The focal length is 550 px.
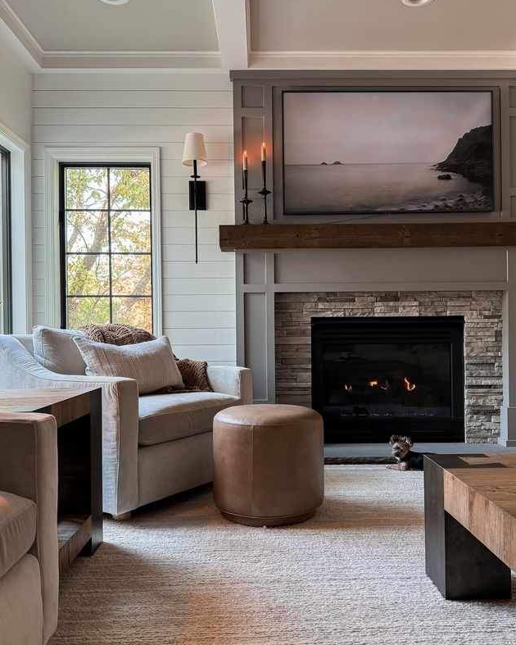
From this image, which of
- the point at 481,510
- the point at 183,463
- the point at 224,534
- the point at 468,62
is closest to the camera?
the point at 481,510

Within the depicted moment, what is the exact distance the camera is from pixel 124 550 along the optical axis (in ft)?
6.54

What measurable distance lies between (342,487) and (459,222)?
198 centimetres

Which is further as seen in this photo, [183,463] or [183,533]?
[183,463]

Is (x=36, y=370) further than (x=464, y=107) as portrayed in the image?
No

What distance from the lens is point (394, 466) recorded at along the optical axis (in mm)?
3195

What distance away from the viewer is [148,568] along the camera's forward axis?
183 cm

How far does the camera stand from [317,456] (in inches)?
86.8

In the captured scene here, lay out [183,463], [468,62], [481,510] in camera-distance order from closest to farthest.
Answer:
[481,510]
[183,463]
[468,62]

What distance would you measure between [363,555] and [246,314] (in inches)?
83.1

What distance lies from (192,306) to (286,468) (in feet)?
6.56

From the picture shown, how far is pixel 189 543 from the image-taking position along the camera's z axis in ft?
6.70

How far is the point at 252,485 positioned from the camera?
212 cm

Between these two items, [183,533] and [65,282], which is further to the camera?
[65,282]

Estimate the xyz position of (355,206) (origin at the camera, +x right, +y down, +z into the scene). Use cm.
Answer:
(66, -79, 378)

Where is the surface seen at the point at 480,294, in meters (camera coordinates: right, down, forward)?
(1.55, -0.19, 3.83)

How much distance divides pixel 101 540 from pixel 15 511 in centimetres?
100

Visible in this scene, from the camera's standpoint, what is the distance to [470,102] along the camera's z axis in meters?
3.80

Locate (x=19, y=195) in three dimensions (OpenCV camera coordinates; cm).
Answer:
(-161, -85, 379)

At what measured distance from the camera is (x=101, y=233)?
402 centimetres

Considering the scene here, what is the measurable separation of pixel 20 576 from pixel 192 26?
10.9 feet

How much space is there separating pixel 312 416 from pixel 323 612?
84 cm

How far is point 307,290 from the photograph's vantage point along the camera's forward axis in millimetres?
3753
